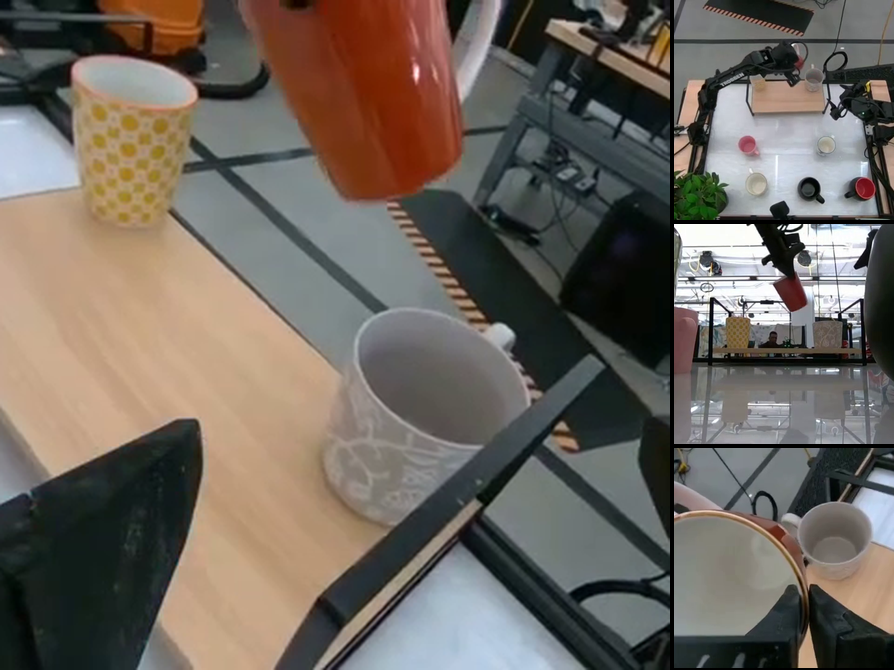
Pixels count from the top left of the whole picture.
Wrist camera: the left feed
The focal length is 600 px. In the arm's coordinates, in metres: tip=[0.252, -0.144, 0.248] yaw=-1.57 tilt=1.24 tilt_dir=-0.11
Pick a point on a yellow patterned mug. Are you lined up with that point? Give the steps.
Yellow patterned mug: at (131, 112)
Spot straight below the gripper: (303, 641)
Error right in the image ≈ -0.138 m
Error up in the image ≈ 0.328 m
Image right, in the arm's axes = (cos(yaw), sin(yaw)) = (cos(-1.57), sin(-1.57)) = (0.001, -1.000)
Image up, in the arm's axes = (-sin(yaw), cos(yaw)) = (1.000, 0.001)
Move = error right × image right + error up × image up = -0.138 × (0.001, -1.000) + 0.328 × (1.000, 0.001) = (0.328, 0.138) m
Target = tip + move = (0.252, -0.144) + (0.328, 0.138) = (0.580, -0.006) m
Distance to move = √(0.328² + 0.138²) = 0.356 m
Lined up (within 0.02 m)? 0.356 ≥ 0.02, so no
